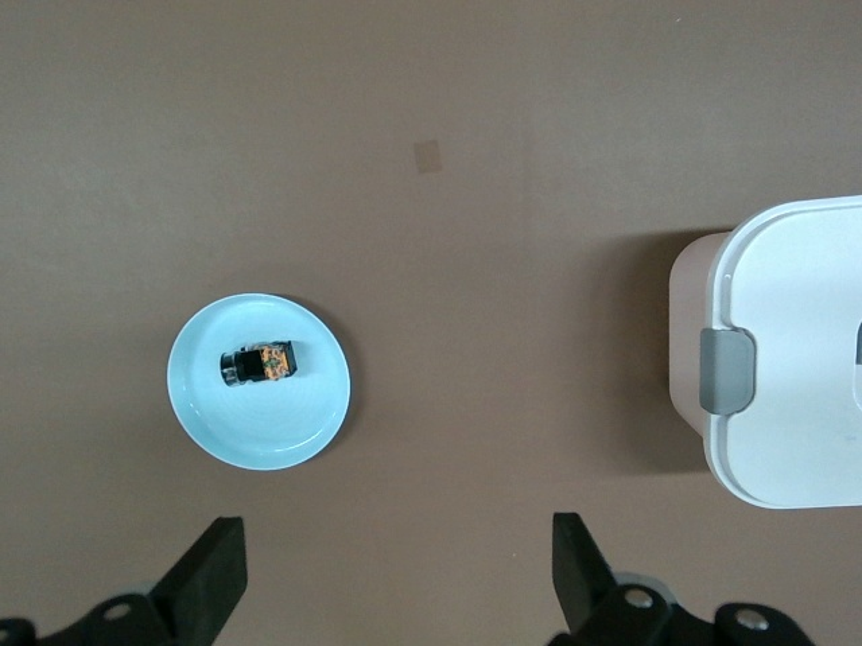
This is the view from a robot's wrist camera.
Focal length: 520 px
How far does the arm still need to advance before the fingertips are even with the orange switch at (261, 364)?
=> approx. 34.5 cm
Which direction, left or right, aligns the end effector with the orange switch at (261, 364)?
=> left
